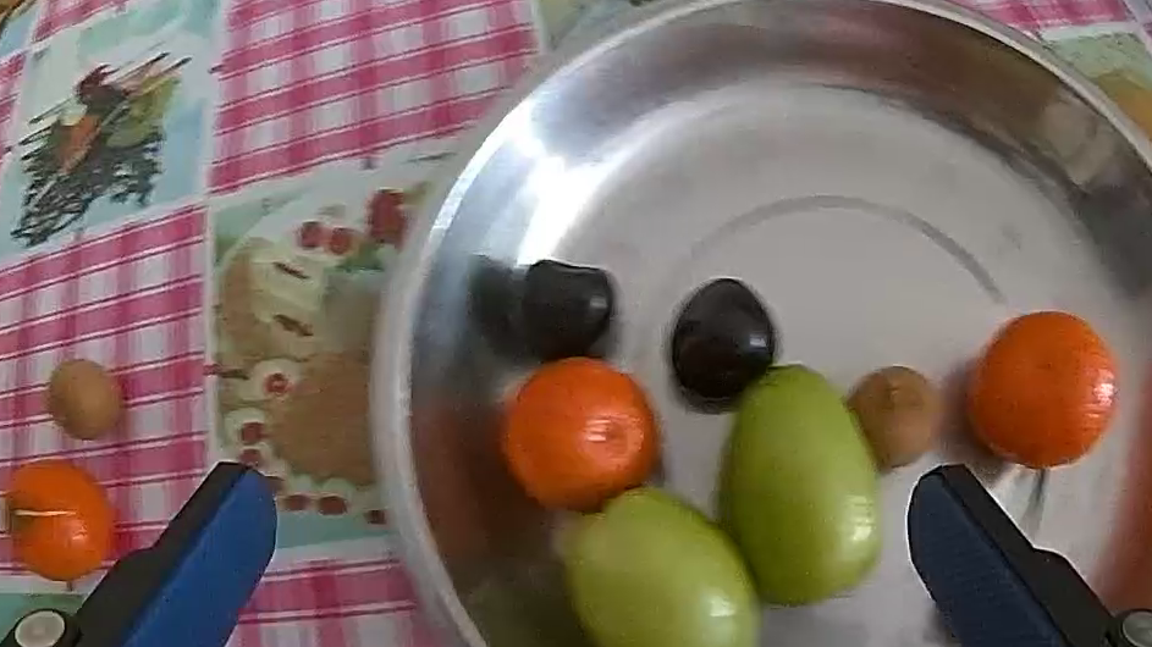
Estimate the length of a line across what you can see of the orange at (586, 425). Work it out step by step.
Physical size ≈ 3.5 cm
Opposite edges: (511, 468), (644, 394)
Size in the image = √((644 − 511)² + (468 − 394)²) = 152 px
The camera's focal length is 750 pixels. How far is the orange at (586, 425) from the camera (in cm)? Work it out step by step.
Depth = focal length × physical size ÷ size in the image = 750 × 3.5 ÷ 152 = 17.3 cm
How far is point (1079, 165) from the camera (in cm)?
19.4
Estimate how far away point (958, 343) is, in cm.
19.4
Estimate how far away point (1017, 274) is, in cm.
20.0
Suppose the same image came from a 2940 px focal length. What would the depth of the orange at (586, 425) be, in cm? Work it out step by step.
Depth = focal length × physical size ÷ size in the image = 2940 × 3.5 ÷ 152 = 67.7 cm
